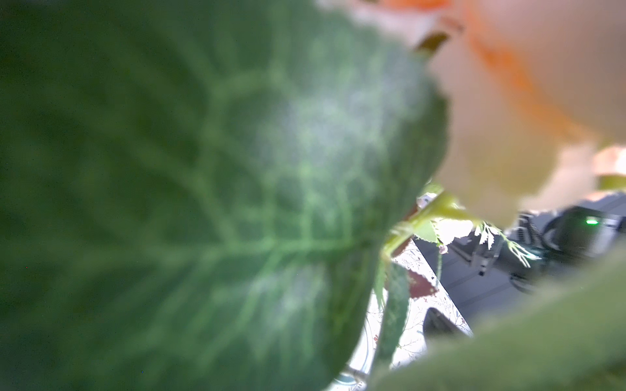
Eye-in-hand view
| front-most of point (x=517, y=272), point (x=163, y=361) | point (x=163, y=361) |
| point (x=558, y=252) distance to camera | 0.32 m |
| point (x=552, y=242) z-depth | 0.32 m |
| point (x=552, y=242) distance from point (x=163, y=361) | 0.48 m |
